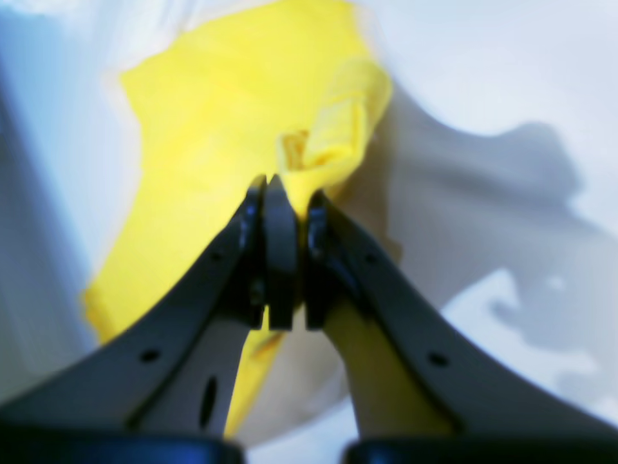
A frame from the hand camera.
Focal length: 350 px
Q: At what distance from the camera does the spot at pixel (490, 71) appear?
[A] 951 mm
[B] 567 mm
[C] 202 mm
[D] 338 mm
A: C
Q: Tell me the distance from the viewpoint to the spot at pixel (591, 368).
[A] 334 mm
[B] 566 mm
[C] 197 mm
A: C
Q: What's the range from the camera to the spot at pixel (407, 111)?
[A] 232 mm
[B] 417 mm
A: A
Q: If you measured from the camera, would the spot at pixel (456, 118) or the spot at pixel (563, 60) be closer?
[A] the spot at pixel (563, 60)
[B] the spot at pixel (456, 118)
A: A
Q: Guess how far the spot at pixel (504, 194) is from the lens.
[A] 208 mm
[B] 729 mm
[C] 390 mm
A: A
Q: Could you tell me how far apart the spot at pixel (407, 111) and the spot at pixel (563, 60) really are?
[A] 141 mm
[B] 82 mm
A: B
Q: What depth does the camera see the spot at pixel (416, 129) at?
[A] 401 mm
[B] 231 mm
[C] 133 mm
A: B
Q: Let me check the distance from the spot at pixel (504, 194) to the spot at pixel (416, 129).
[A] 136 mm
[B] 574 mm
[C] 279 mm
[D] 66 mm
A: D
